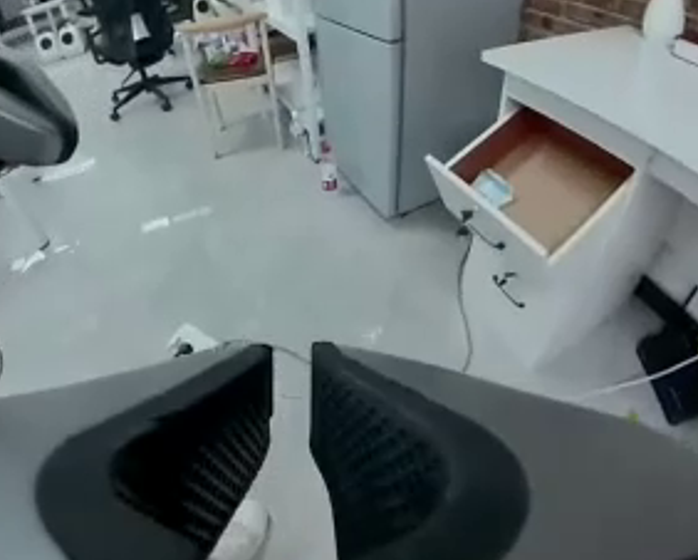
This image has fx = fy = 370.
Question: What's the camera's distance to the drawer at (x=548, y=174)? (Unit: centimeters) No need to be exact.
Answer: Approximately 85 centimeters.

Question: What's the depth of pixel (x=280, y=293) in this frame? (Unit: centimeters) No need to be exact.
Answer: Maybe 138 centimeters.

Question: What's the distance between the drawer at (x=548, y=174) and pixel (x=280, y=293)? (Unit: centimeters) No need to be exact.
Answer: They're about 94 centimeters apart.

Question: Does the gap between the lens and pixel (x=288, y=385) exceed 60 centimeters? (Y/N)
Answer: Y.

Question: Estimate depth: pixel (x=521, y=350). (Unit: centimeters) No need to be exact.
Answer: Its depth is about 119 centimeters.

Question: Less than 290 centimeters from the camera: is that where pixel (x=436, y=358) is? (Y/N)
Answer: Y.

